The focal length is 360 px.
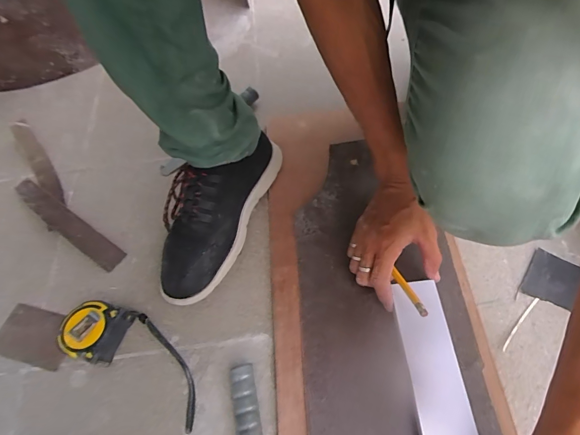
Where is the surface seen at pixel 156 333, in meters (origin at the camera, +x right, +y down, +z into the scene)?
(-0.156, 0.137, 0.436)

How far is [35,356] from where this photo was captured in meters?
0.46

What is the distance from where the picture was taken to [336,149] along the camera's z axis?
1.673ft

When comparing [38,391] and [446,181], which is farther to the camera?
[38,391]

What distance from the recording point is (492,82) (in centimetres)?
20.2

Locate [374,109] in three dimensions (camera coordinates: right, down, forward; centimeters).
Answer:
(9.1, -11.5, 37.8)

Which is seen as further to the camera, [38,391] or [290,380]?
[38,391]

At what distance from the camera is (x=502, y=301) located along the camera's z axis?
417 mm

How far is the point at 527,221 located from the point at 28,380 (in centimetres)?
55.0

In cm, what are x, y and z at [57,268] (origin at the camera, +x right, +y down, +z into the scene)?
(-32.2, 7.2, 52.6)

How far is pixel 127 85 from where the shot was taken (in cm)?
34.0

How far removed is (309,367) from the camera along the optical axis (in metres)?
0.40

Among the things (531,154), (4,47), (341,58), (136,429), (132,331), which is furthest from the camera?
(4,47)

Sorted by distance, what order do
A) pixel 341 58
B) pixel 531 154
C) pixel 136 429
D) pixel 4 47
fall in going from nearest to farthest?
1. pixel 531 154
2. pixel 341 58
3. pixel 136 429
4. pixel 4 47

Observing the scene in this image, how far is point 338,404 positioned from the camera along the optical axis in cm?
38.5

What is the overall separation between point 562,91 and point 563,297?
0.32m

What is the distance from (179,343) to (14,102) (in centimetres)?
58.2

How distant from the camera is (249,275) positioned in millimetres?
481

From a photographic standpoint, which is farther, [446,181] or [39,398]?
[39,398]

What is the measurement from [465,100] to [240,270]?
13.93 inches

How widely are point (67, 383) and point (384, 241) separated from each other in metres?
0.41

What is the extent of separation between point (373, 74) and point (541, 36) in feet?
0.59

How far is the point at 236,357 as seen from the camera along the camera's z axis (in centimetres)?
43.0
